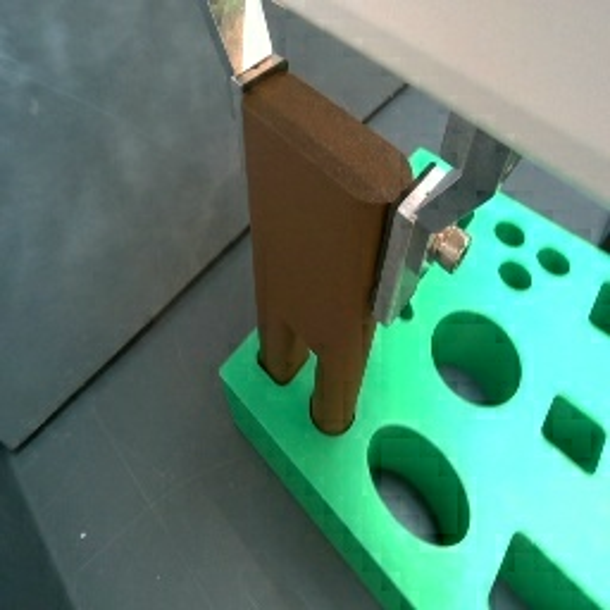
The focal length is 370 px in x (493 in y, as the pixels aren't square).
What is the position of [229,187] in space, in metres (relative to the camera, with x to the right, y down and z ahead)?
(-0.063, -0.085, 0.348)

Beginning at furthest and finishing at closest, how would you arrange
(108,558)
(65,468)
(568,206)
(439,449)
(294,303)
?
1. (568,206)
2. (65,468)
3. (108,558)
4. (439,449)
5. (294,303)

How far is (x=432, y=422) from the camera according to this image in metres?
0.21

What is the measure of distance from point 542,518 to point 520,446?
0.03m

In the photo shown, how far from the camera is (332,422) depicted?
0.659ft

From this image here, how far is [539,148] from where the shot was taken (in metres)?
0.06

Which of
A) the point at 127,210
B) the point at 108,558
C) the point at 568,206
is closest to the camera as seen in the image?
the point at 108,558

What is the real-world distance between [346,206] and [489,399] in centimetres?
20.4

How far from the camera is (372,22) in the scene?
74 mm

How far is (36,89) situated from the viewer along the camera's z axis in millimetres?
266

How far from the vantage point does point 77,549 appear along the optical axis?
0.763ft

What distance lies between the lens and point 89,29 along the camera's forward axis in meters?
0.28

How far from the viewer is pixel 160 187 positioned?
313mm

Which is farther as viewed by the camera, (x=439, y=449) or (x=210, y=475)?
(x=210, y=475)

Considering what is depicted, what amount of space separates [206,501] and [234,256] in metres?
0.17

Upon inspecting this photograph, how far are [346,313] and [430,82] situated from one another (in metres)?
0.08

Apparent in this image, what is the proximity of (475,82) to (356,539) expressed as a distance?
16.7cm

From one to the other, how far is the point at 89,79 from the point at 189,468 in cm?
23.3

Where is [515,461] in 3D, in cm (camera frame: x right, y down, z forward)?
(11.7, 6.2, 19.8)

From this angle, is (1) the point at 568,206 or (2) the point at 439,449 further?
(1) the point at 568,206

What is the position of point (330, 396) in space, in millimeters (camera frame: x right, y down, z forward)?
(16, 34, 188)

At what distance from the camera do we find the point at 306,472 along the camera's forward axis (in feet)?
0.66

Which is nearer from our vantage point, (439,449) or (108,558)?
(439,449)
